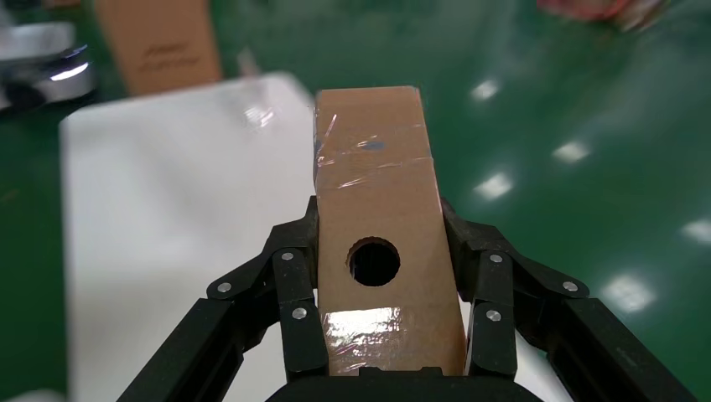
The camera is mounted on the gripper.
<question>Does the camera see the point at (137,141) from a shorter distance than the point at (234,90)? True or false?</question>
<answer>true</answer>
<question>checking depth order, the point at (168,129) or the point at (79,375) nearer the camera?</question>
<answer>the point at (79,375)</answer>
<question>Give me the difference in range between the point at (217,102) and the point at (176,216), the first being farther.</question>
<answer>24.0 centimeters</answer>
